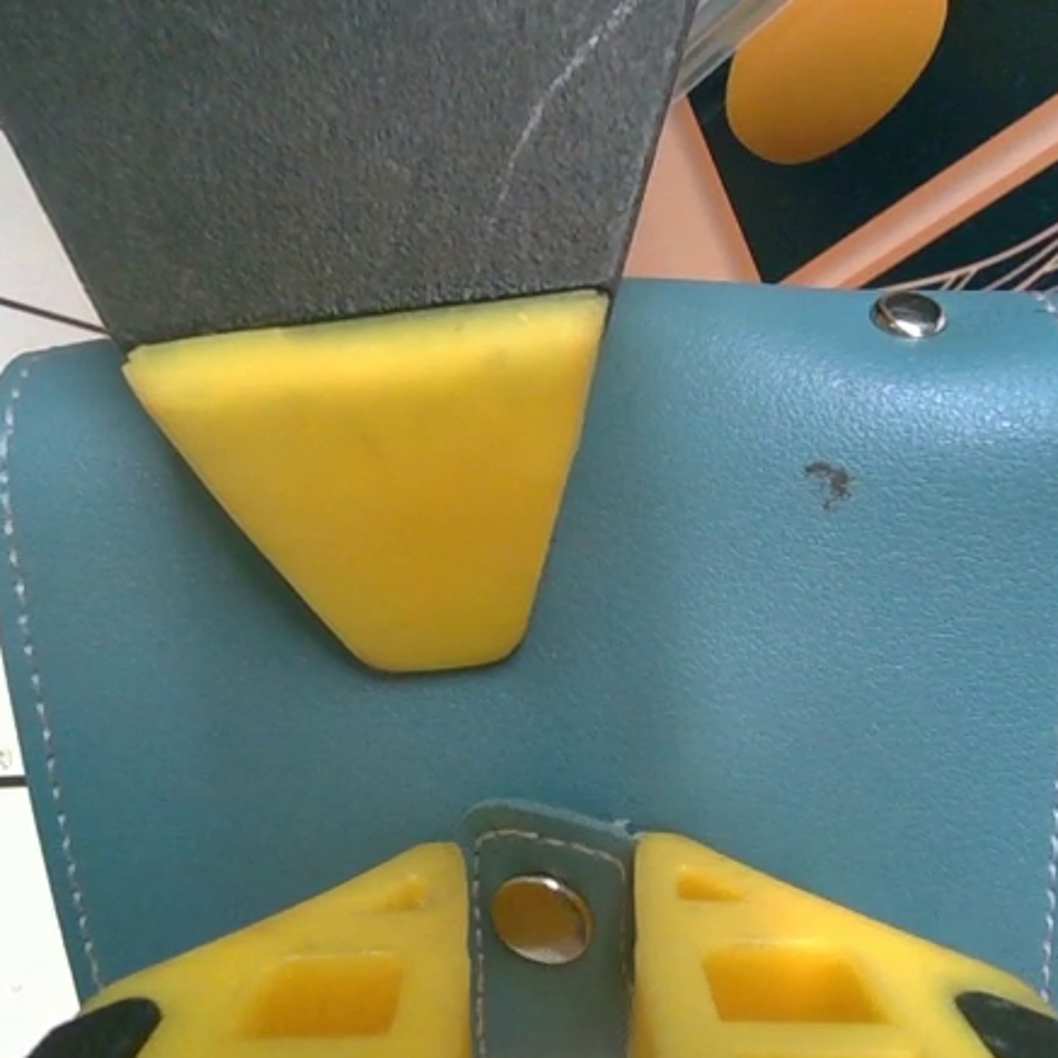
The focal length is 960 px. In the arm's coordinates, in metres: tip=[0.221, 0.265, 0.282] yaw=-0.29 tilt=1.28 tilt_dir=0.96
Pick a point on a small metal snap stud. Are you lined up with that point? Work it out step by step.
Small metal snap stud: at (541, 918)
Where the gripper would land, going straight down: (548, 895)
Offset right in the image ≈ -0.003 m
Offset up in the image ≈ -0.003 m
Image right, in the arm's axes = (cos(yaw), sin(yaw)) = (cos(-0.29), sin(-0.29)) = (0.958, -0.286)
Image up, in the arm's axes = (-sin(yaw), cos(yaw)) = (0.286, 0.958)
Move = offset right × image right + offset up × image up = -0.003 × (0.958, -0.286) + (-0.003) × (0.286, 0.958) = (-0.004, -0.002) m
Goal = tip + move = (0.221, 0.265) + (-0.004, -0.002) = (0.217, 0.263) m
Distance to move = √((-0.004)² + (-0.002)²) = 0.004 m
Lined up (within 0.02 m)? 0.004 < 0.02, so yes
